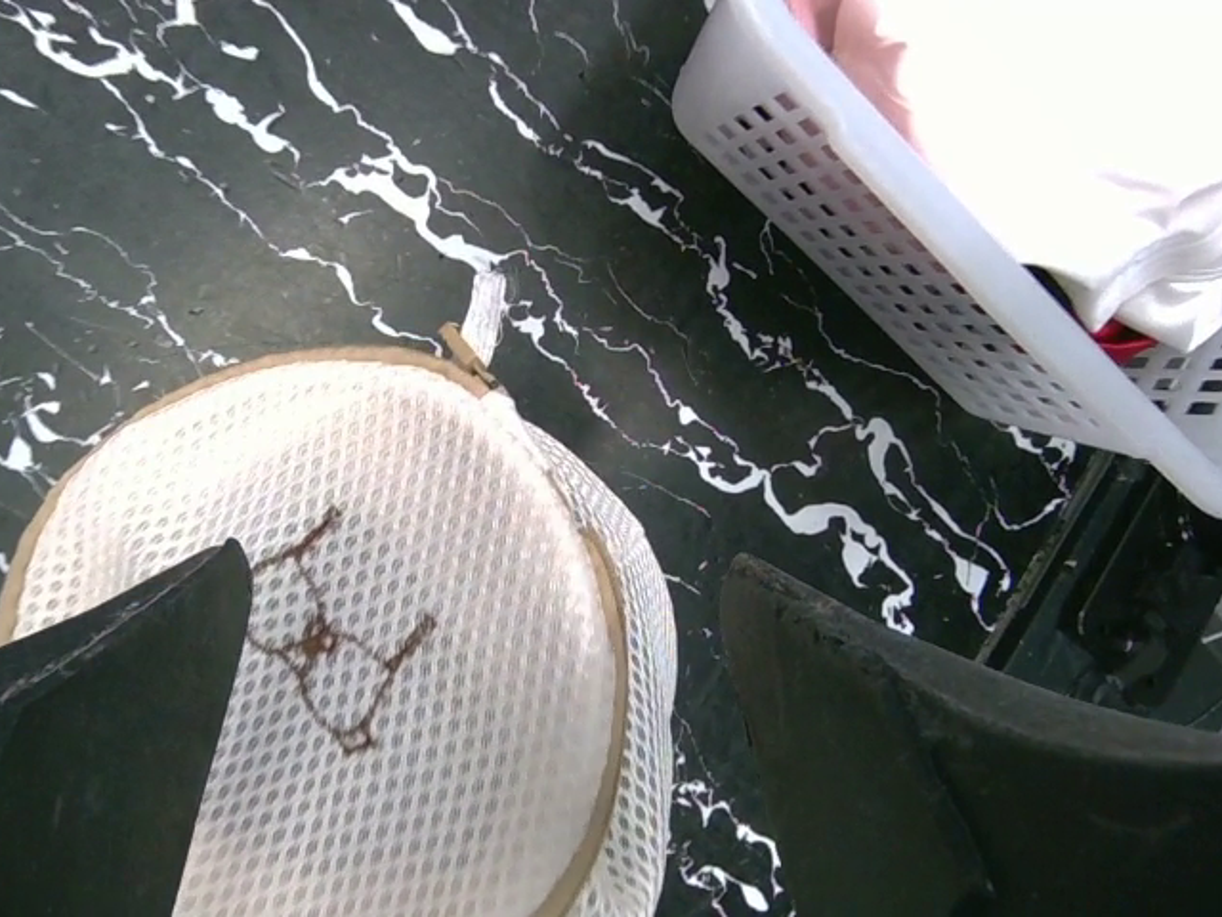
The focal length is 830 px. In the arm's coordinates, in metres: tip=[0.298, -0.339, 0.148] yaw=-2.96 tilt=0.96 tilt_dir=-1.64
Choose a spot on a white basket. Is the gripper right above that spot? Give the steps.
White basket: pixel (1205, 411)
Going straight down, the gripper lands at: (419, 555)
Gap right in the image ≈ 0.288 m
Gap up in the image ≈ 0.044 m
Image right, in the arm's axes = (cos(yaw), sin(yaw)) = (cos(-2.96), sin(-2.96)) = (-0.984, -0.181)
Image up, in the arm's axes = (-sin(yaw), cos(yaw)) = (0.181, -0.984)
Move = gap right · image right + gap up · image up = 0.288 · (-0.984, -0.181) + 0.044 · (0.181, -0.984) = (-0.275, -0.095) m
New position = tip + move = (0.298, -0.339) + (-0.275, -0.095) = (0.023, -0.434) m
Length of the move = √((-0.275)² + (-0.095)²) = 0.291 m
Lined up (within 0.02 m)? 0.291 ≥ 0.02, so no
